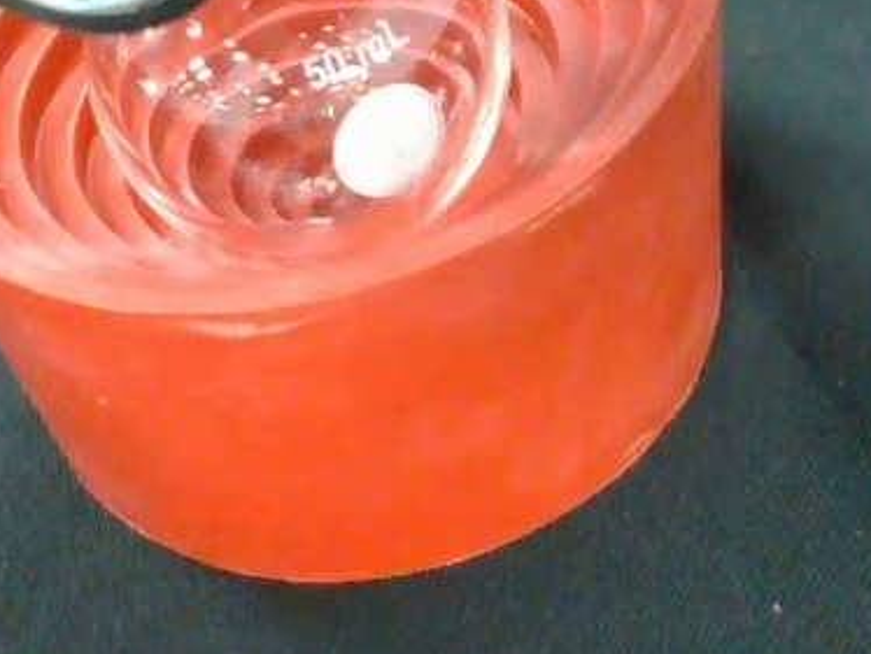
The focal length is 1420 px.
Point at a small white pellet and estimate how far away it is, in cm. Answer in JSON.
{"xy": [387, 138], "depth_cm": 14.7}
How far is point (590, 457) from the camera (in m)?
0.160
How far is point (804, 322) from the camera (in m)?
0.175
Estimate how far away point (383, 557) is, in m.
0.161
